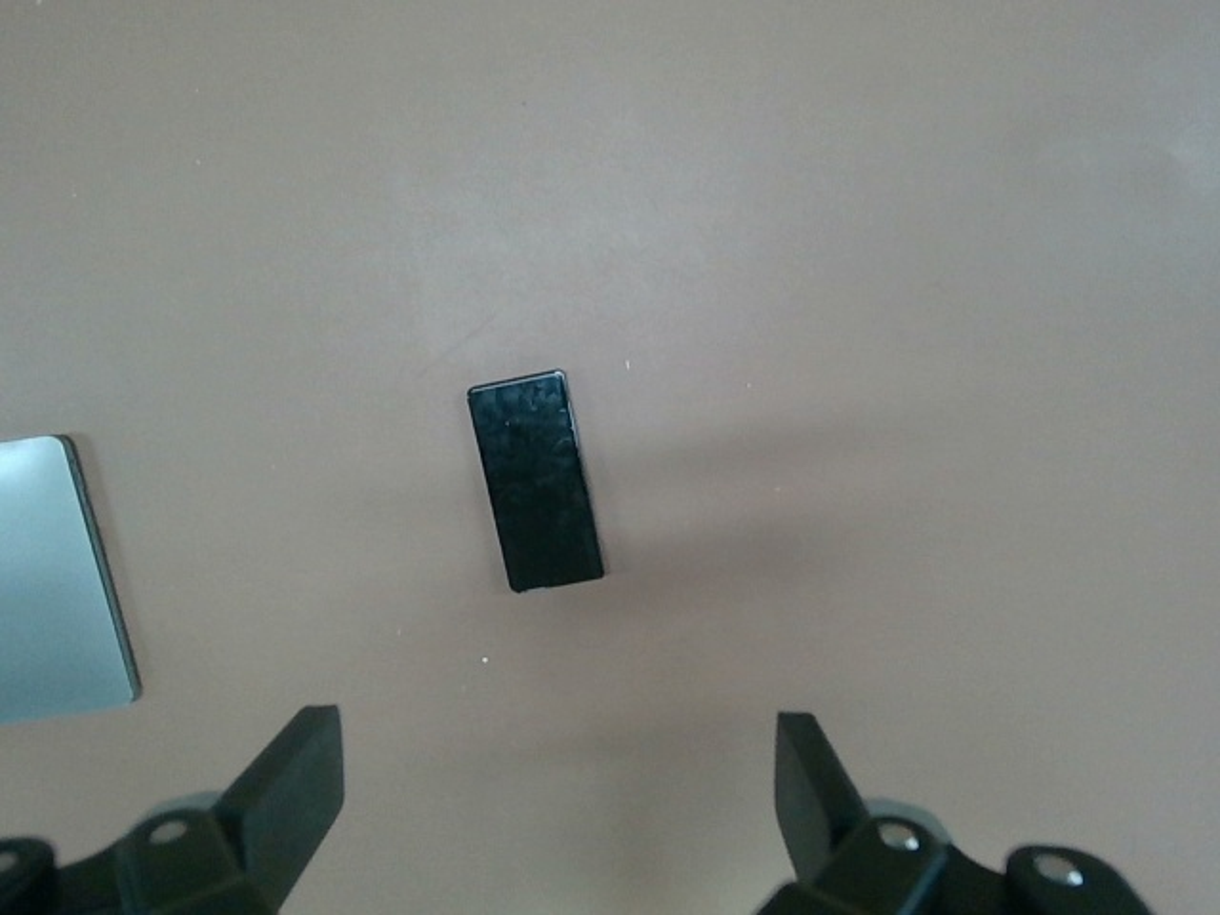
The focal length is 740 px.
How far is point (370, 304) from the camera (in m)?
0.526
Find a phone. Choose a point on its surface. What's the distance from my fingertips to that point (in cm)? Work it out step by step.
Where the fingertips would meet: at (566, 729), depth: about 16.4 cm
Phone: at (523, 418), depth: about 53.6 cm
Ahead = object depth - fingertip depth = 53.6 - 16.4 = 37.2 cm
Right of the fingertips: about -5.6 cm
Down from the fingertips: about -9.0 cm
Straight-line distance = sqrt(ahead^2 + right^2 + down^2) = sqrt(37.2^2 + (-5.6)^2 + (-9.0)^2) = 38.7 cm
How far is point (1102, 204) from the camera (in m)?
0.522
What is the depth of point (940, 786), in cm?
58.9
